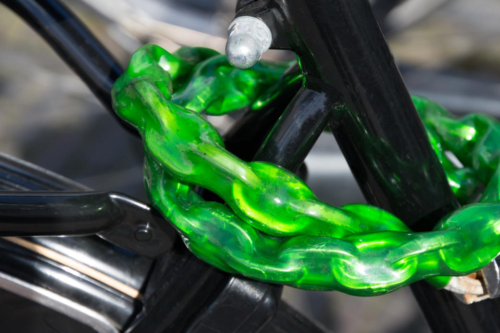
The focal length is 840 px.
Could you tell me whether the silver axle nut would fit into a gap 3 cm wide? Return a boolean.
true
